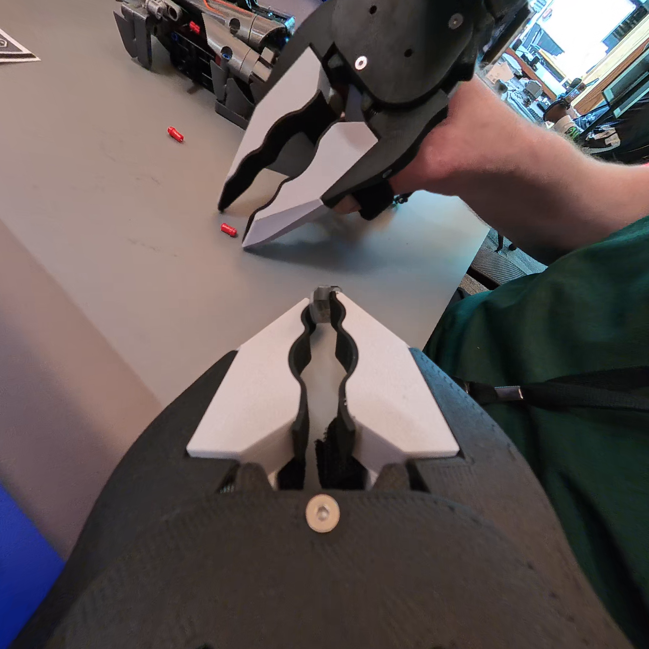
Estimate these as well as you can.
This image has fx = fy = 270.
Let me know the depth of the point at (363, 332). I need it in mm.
Its depth is about 102 millimeters.

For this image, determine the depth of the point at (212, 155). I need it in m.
Depth: 0.213 meters.

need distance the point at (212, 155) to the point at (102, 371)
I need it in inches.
About 7.0 inches.

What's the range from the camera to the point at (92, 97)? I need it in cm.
Depth: 18.6 centimeters.

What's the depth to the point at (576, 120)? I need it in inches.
Around 60.6 inches.

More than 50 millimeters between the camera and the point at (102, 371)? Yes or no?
yes

